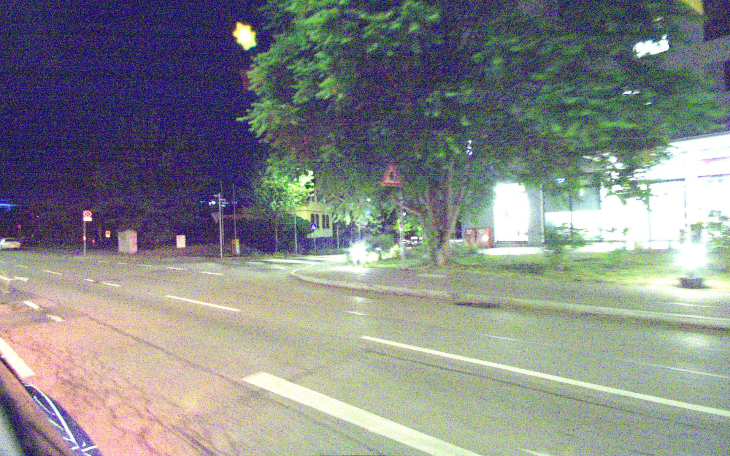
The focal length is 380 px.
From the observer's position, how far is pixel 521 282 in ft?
28.4

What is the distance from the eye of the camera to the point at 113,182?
84.7 ft

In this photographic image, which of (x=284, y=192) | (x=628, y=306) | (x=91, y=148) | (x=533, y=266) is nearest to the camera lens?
(x=628, y=306)

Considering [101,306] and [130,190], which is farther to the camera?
[130,190]

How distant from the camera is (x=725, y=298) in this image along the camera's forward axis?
6396 mm

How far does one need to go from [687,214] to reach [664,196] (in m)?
10.0

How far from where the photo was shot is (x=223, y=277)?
13.0 meters

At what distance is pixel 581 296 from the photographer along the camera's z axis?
23.0ft

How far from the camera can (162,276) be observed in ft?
45.4

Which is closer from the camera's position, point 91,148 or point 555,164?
point 555,164

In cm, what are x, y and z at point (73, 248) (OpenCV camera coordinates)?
(-2887, 212, 3826)

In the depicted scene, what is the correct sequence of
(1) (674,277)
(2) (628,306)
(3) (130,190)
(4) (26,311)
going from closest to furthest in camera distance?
1. (2) (628,306)
2. (4) (26,311)
3. (1) (674,277)
4. (3) (130,190)

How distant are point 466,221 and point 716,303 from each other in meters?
8.56

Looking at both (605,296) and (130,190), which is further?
(130,190)

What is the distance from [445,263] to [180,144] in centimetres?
2416

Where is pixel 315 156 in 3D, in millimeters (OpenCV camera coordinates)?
(-1297, -1991, 11062)

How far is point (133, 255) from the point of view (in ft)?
88.9

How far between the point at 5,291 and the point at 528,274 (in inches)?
579

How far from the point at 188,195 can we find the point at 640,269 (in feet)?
92.2

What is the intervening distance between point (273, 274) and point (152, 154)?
22193mm

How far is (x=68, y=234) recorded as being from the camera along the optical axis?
141ft

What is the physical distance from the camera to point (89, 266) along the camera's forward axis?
61.1ft

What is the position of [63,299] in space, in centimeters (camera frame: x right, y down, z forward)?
(-694, 165, 890)
